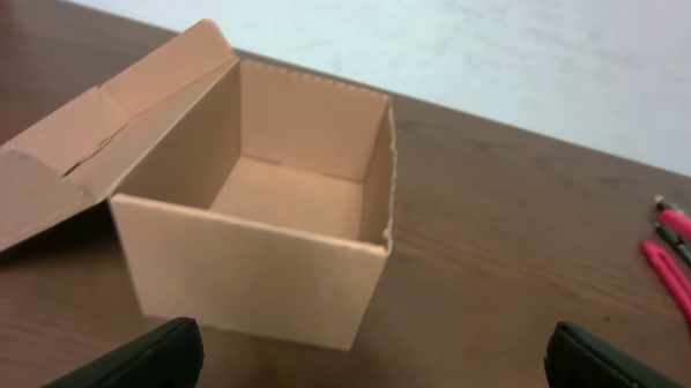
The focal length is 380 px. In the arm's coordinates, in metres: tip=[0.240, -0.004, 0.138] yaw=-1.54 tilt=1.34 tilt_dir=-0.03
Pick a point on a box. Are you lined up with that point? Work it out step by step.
Box: at (232, 150)
Spot straight below the gripper: below the image
Offset right in the image ≈ -0.102 m
Offset up in the image ≈ 0.251 m
Image right, in the arm's axes = (cos(yaw), sin(yaw)) = (cos(-1.54), sin(-1.54)) = (0.031, -1.000)
Image up, in the arm's axes = (-sin(yaw), cos(yaw)) = (1.000, 0.031)
Move = offset right × image right + offset up × image up = -0.102 × (0.031, -1.000) + 0.251 × (1.000, 0.031) = (0.248, 0.110) m
New position = tip + move = (0.240, -0.004) + (0.248, 0.110) = (0.488, 0.106) m
Length of the move = √(0.248² + 0.110²) = 0.271 m
Lined up (within 0.02 m)? 0.271 ≥ 0.02, so no
